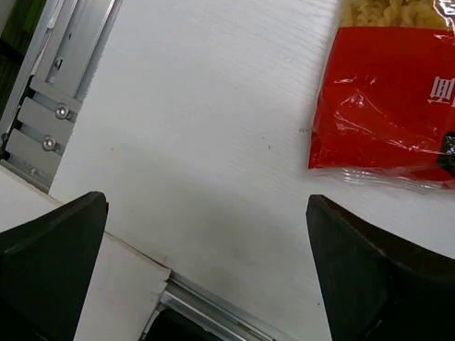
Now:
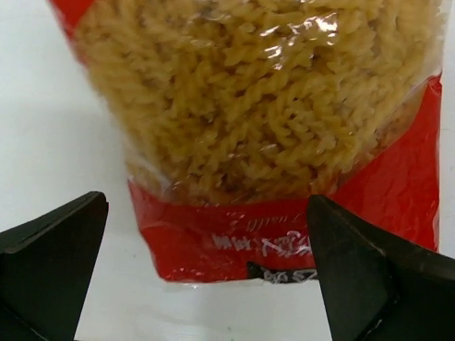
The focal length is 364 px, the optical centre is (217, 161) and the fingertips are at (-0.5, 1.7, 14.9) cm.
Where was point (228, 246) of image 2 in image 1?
[445, 97]
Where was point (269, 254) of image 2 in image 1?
out of view
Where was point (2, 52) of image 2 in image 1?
out of view
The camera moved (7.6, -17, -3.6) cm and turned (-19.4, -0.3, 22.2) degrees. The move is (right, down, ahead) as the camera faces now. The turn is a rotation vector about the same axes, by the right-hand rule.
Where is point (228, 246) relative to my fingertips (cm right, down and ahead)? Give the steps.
Same point in image 1: (445, 97)
Lens distortion: small
Corrected for the turn = (445, 97) rotated by (19.4, 0.3, -22.2) degrees = (414, -145)
Shift in y = -145 − 246 = -391 px
Pixels from centre = -145 − 161 = -306 px
Depth = (focal length × move down − pixels from centre × move ahead) / shift = (364 × (-17) − (-306) × (-3.6)) / (-391) = (-6188 − 1101.6) / (-391) = -7289.6 / (-391) = 18.6 cm
Right of the camera = (x − centre x) × depth / focal length = (228 − 217) × 18.6 / 364 = 0.6 cm
Down from the camera = (y − centre y) × depth / focal length = (246 − 161) × 18.6 / 364 = 4.3 cm
Offset = (right, down, depth) − fingertips = (0.6, 4.3, 18.6) − (-0.5, 1.7, 14.9) = (1.1, 2.6, 3.7) cm
Between the fingers? no
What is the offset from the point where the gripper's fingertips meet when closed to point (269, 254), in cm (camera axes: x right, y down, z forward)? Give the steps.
Same point in image 1: out of view, so can't triangulate
Estimated depth ≈ 18.1 cm
Right of the camera = (x − centre x) × depth / focal length = (269 − 217) × 18.1 / 364 = 2.6 cm
Down from the camera = (y − centre y) × depth / focal length = (254 − 161) × 18.1 / 364 = 4.6 cm
Offset = (right, down, depth) − fingertips = (2.6, 4.6, 18.1) − (-0.5, 1.7, 14.9) = (3.1, 2.9, 3.2) cm
Between the fingers? no
